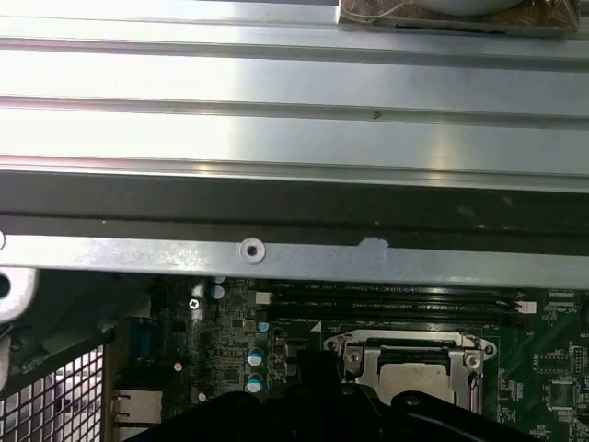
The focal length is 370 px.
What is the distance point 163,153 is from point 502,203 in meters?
0.218

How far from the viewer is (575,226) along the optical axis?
6.8 cm

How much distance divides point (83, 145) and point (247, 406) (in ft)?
0.707

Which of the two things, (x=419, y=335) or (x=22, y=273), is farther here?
(x=419, y=335)

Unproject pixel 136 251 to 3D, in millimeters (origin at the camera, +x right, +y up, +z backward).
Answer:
(-30, -5, -69)

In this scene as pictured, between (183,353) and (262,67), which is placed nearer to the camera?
(183,353)

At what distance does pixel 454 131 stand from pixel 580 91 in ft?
0.297

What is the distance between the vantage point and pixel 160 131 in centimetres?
24.3

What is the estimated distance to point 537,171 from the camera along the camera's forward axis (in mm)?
242

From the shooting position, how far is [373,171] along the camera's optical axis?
24.5 cm

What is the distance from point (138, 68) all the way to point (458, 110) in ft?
0.717

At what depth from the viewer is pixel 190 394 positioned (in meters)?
0.215

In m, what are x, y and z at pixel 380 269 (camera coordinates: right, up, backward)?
(0.017, -0.008, -0.069)

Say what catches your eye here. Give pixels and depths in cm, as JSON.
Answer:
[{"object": "case wall", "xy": [295, 138], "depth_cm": 24.4}, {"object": "cpu", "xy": [419, 378], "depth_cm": 20.8}]

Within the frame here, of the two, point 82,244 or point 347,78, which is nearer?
point 82,244

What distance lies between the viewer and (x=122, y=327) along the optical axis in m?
0.194

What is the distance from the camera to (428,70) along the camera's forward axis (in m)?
0.247

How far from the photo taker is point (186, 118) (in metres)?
0.244
